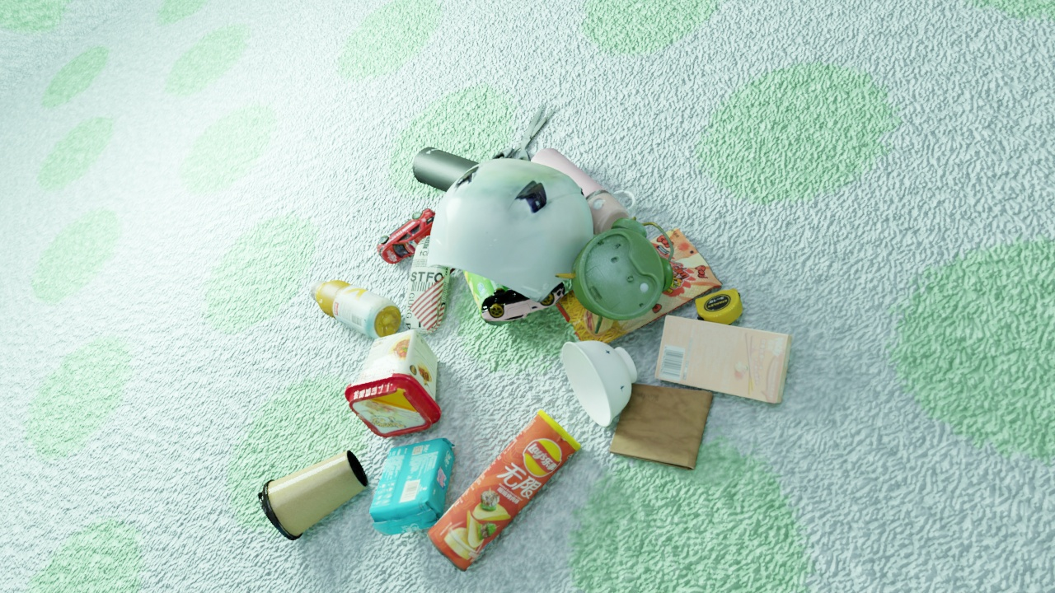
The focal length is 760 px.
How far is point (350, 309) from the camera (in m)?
1.217
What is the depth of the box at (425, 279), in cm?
120.4
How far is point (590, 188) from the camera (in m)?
1.138
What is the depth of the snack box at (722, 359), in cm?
93.7
